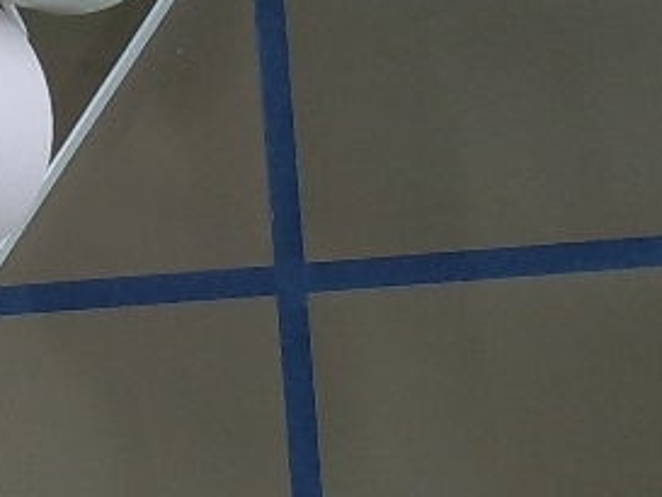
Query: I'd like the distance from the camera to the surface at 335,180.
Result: Roughly 14.9 inches.
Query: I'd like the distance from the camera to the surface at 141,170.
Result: Roughly 14.7 inches.
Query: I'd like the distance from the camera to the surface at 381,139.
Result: Roughly 15.0 inches.
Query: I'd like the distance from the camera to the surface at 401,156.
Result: Roughly 15.0 inches.
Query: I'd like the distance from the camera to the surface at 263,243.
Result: Roughly 14.7 inches.
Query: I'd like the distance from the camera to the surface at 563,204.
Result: Roughly 15.1 inches.
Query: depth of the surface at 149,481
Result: 14.4 inches.
